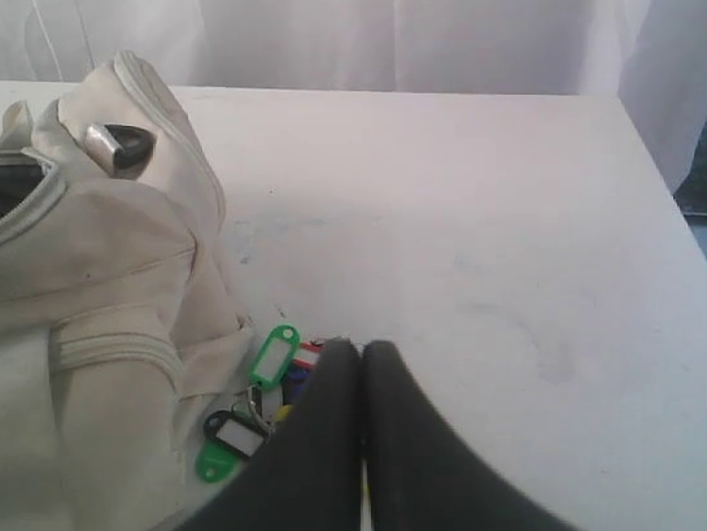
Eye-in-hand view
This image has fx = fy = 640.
**Question:** Depth reading at pixel (134, 482) (m)?
**Answer:** 0.310 m.

**Question:** Check whether the distance from the camera to the bag located at (64, 261) is below 0.2 m.
**Answer:** No.

**Question:** Pixel (681, 510) or the key tags located at (276, 358): which one is farther away from the camera?
**Answer:** The key tags located at (276, 358).

